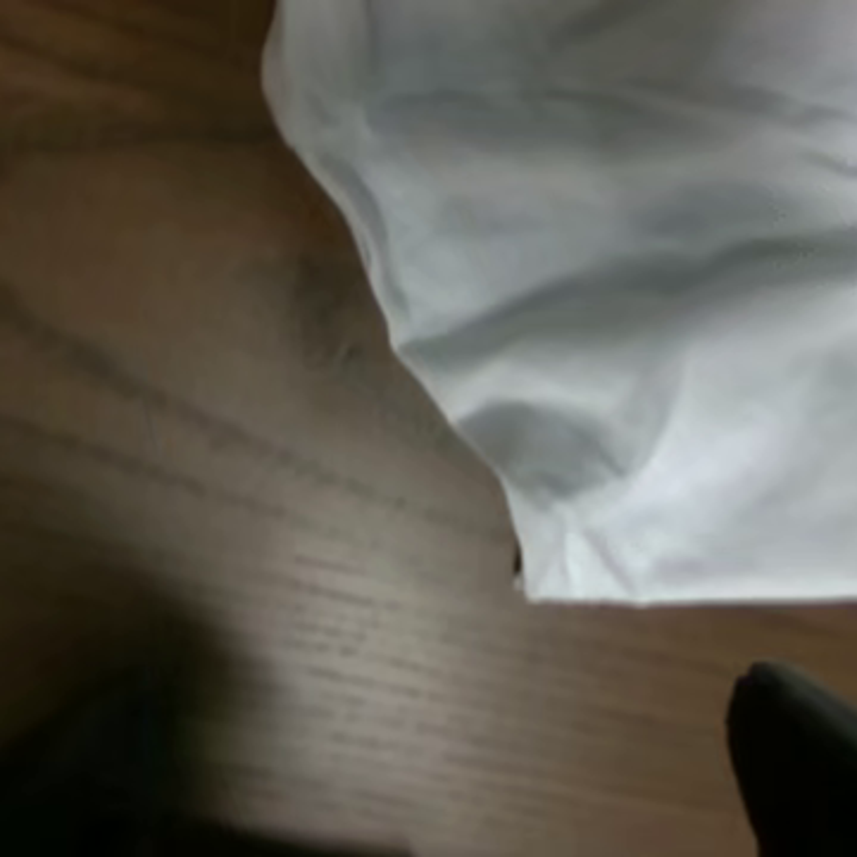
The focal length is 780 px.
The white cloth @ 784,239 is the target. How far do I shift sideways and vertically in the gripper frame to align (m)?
0.077 m right, then 0.033 m up
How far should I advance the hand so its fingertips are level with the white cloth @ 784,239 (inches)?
4.3 in
